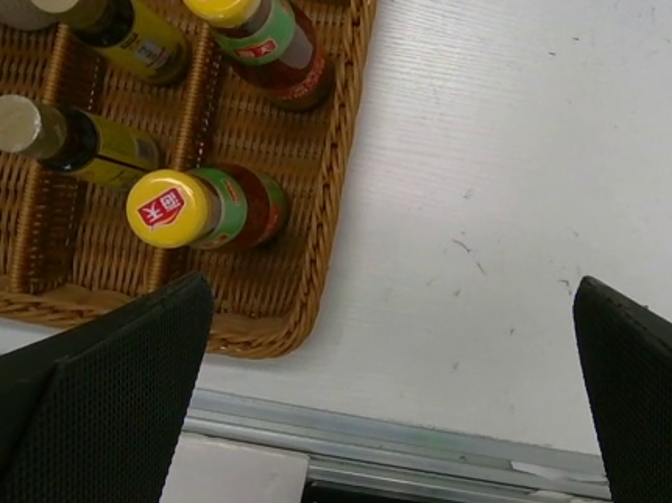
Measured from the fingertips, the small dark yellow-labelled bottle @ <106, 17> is 26 centimetres away.
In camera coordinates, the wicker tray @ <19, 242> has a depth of 38 centimetres.
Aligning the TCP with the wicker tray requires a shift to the left.
